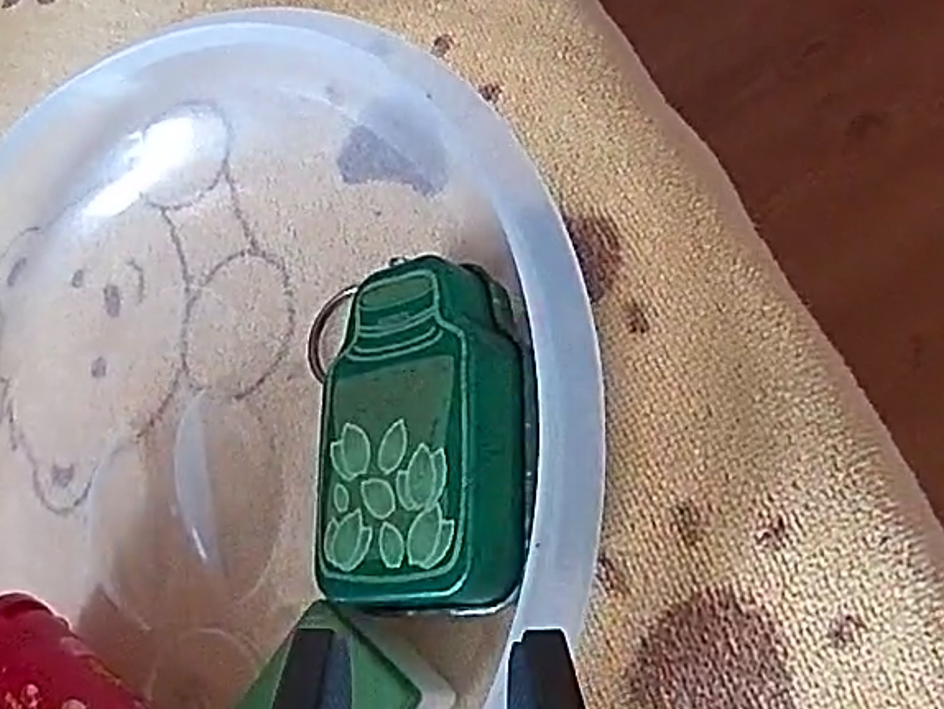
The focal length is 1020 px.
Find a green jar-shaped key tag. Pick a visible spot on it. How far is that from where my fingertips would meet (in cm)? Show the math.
Where the fingertips would meet: at (444, 676), depth: about 12.9 cm
Green jar-shaped key tag: at (425, 407), depth: about 18.4 cm
Forward = object depth - fingertip depth = 18.4 - 12.9 = 5.5 cm
Right of the fingertips: about -0.3 cm
Down from the fingertips: about -3.5 cm
Straight-line distance = sqrt(forward^2 + right^2 + down^2) = sqrt(5.5^2 + (-0.3)^2 + (-3.5)^2) = 6.5 cm
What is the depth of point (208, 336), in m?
0.244
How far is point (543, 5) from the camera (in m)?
0.224
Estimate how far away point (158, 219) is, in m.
0.265
